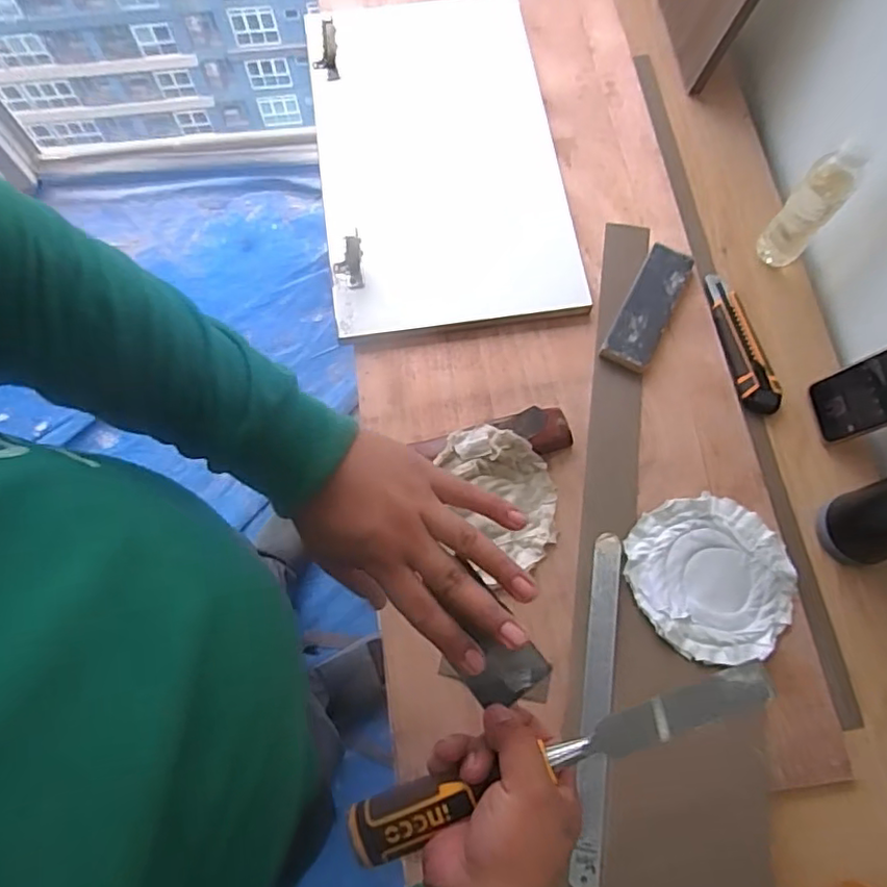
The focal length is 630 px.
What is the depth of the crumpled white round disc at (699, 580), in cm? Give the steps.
Endpoints: (624, 575), (796, 575)
Real size ≈ 18.9 cm
Size in the image = 796 - 624 = 172 px
Distance = focal length * real size / size in the image = 630 * 18.9 / 172 = 69.2 cm
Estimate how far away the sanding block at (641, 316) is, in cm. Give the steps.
Endpoints: (677, 251), (620, 366)
Real size ≈ 16.2 cm
Size in the image = sqrt((677 - 620)^2 + (366 - 251)^2) = 128 px
Distance = focal length * real size / size in the image = 630 * 16.2 / 128 = 79.7 cm
